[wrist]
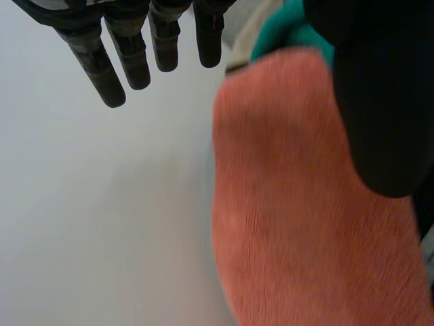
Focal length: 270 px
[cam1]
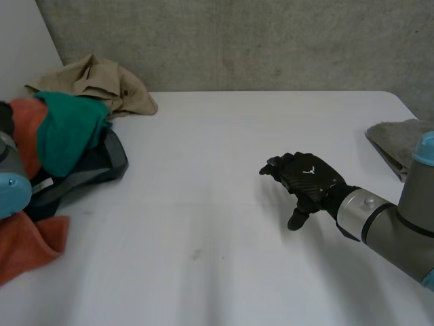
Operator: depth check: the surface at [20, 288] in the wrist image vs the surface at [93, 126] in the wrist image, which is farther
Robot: The surface at [93, 126] in the wrist image.
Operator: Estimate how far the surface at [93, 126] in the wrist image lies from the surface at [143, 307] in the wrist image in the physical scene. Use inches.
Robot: 10 in.
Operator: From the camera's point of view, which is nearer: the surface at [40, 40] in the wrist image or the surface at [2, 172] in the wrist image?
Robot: The surface at [2, 172] in the wrist image.
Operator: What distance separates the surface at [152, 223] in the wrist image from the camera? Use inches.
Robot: 14 in.
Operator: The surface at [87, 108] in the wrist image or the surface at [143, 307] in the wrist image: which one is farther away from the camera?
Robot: The surface at [87, 108] in the wrist image.
